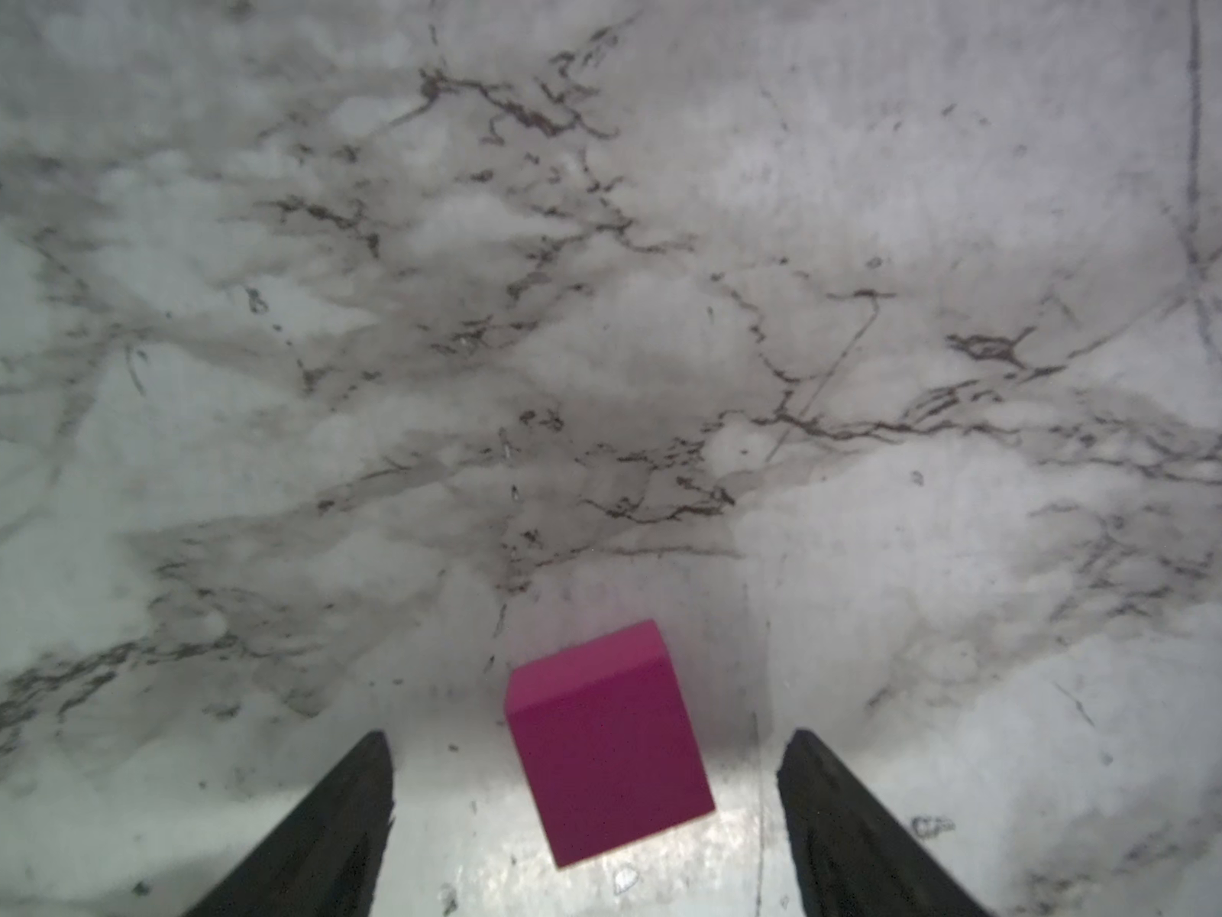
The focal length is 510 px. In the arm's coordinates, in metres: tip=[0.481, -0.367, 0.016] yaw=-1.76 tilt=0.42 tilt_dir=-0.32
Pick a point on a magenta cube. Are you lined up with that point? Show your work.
Magenta cube: at (596, 708)
Spot straight below the gripper: (579, 768)
Gap right in the image ≈ 0.002 m
Gap up in the image ≈ 0.014 m
Image right, in the arm's axes = (cos(yaw), sin(yaw)) = (cos(-1.76), sin(-1.76)) = (-0.188, -0.982)
Image up, in the arm's axes = (-sin(yaw), cos(yaw)) = (0.982, -0.188)
Move = gap right * image right + gap up * image up = 0.002 * (-0.188, -0.982) + 0.014 * (0.982, -0.188) = (0.013, -0.005) m
Target = tip + move = (0.481, -0.367) + (0.013, -0.005) = (0.494, -0.372) m
Length of the move = sqrt(0.013^2 + (-0.005)^2) = 0.014 m
Lined up (within 0.02 m)? 0.014 < 0.02, so yes
